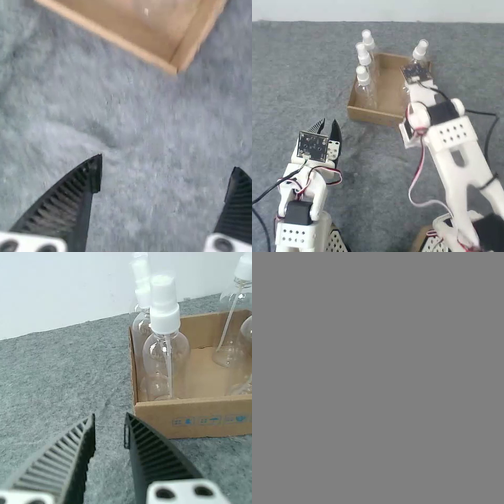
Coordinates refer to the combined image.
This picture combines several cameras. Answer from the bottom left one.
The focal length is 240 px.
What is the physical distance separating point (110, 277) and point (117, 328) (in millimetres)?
97

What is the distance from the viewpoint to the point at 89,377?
1.199ft

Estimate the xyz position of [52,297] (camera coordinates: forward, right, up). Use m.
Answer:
(0.462, -0.145, 0.158)

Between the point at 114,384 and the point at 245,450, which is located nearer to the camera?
the point at 245,450

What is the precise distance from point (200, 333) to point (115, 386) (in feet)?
0.480

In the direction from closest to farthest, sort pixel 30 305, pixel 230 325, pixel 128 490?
pixel 128 490 < pixel 230 325 < pixel 30 305

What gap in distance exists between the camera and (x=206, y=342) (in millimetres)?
359

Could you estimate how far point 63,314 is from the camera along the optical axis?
493 mm

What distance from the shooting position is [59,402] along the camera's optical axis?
0.335 meters

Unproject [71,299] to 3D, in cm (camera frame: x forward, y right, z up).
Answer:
(47.3, -11.0, 15.7)

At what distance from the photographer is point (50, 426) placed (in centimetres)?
30.4

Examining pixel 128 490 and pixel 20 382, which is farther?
pixel 20 382

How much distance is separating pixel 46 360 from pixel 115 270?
208mm

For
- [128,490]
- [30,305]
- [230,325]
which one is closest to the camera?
[128,490]

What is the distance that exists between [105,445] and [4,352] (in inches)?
11.60

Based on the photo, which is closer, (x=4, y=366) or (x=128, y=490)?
(x=128, y=490)

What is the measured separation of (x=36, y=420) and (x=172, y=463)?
0.255 metres

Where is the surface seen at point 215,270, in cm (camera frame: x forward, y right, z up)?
(46.2, 17.0, 20.6)

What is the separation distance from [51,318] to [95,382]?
21.8cm

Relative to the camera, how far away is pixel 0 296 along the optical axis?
43.9 cm

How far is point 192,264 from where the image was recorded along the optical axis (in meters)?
0.450

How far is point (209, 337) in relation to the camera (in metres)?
0.352

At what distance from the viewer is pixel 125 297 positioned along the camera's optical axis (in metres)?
0.484
